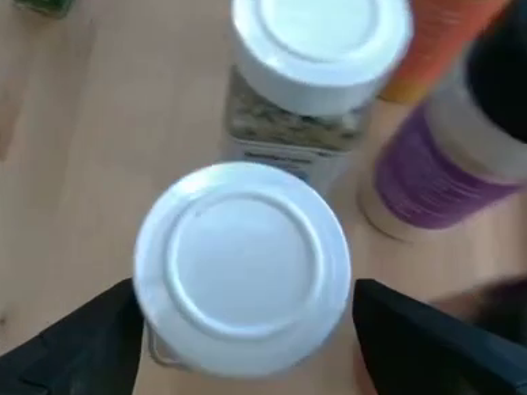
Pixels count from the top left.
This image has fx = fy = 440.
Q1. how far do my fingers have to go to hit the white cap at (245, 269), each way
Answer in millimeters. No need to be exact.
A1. left: 3 millimeters, up: 17 millimeters, back: 19 millimeters

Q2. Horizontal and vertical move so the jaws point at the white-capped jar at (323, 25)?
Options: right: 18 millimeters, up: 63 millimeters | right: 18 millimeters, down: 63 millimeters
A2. right: 18 millimeters, up: 63 millimeters

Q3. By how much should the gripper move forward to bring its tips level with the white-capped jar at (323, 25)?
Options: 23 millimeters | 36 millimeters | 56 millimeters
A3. 23 millimeters

